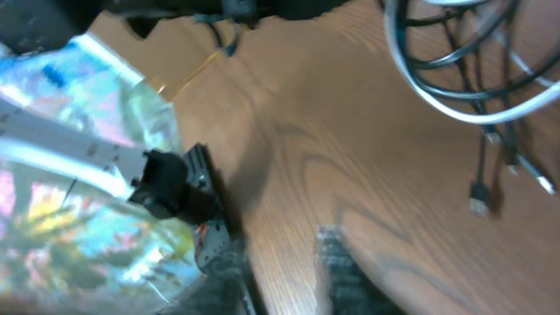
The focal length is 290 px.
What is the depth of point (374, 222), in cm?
35.3
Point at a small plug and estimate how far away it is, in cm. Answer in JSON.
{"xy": [481, 193], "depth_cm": 30.3}
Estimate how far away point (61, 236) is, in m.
1.084
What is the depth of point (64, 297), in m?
1.255
